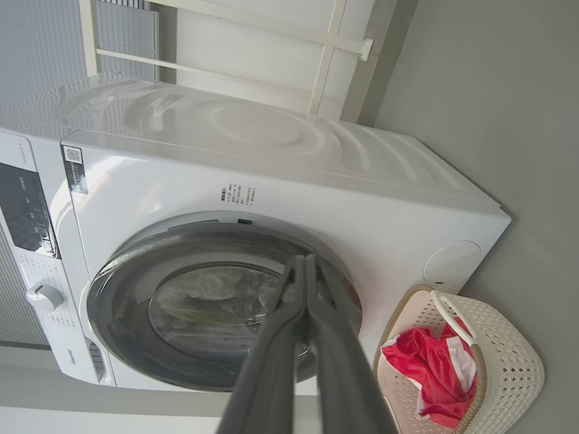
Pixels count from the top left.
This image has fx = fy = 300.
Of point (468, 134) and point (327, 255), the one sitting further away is point (468, 134).
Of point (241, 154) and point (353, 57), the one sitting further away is point (353, 57).
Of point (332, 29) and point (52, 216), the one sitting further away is point (332, 29).
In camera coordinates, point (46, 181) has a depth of 16.8 inches.
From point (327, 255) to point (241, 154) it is 8.1 inches.
